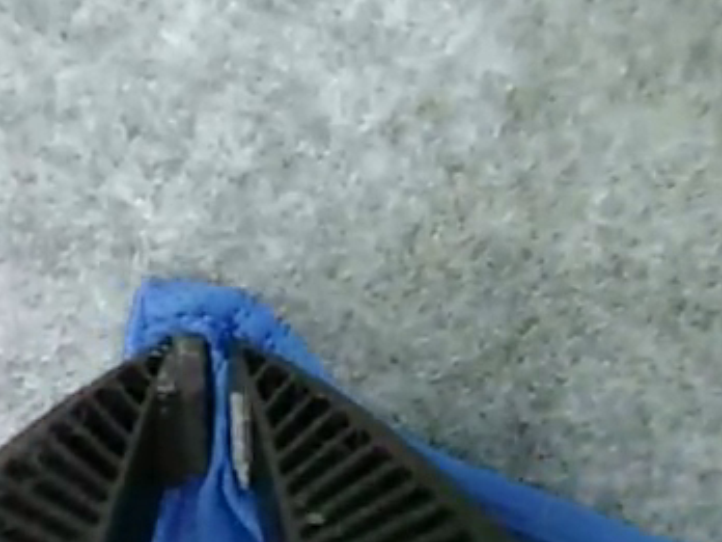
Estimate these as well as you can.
what depth is the spot at (577, 46) at
a: 16.2 cm
b: 11.5 cm
b
please estimate depth for the spot at (457, 96)
a: 19.9 cm
b: 11.6 cm
b
Tell me the distance between the camera and the spot at (577, 516).
a: 13.0 cm
b: 9.1 cm
a
